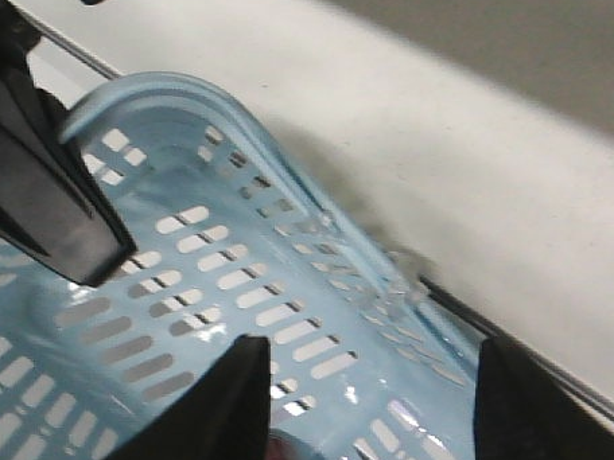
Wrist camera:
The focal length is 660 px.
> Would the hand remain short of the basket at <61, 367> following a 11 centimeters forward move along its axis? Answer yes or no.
Yes
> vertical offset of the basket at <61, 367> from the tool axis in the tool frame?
Down: 13.8 centimeters
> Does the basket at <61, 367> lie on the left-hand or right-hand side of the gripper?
Left
